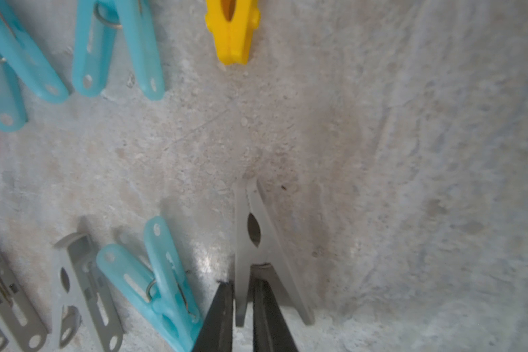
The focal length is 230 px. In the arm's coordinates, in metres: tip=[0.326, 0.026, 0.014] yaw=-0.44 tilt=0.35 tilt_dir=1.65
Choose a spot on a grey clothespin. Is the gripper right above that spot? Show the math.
Grey clothespin: pixel (254, 227)
Where the gripper would land: (244, 290)
Error right in the image ≈ 0.004 m
Error up in the image ≈ 0.029 m
Image right, in the arm's axes = (cos(yaw), sin(yaw)) = (cos(-0.44), sin(-0.44)) = (0.905, -0.426)
Image up, in the arm's axes = (-sin(yaw), cos(yaw)) = (0.426, 0.905)
Move = error right × image right + error up × image up = 0.004 × (0.905, -0.426) + 0.029 × (0.426, 0.905) = (0.016, 0.025) m
New position = tip + move = (0.326, 0.026) + (0.016, 0.025) = (0.342, 0.051) m
Length of the move = √(0.016² + 0.025²) = 0.030 m
Lined up (within 0.02 m)? 0.030 ≥ 0.02, so no
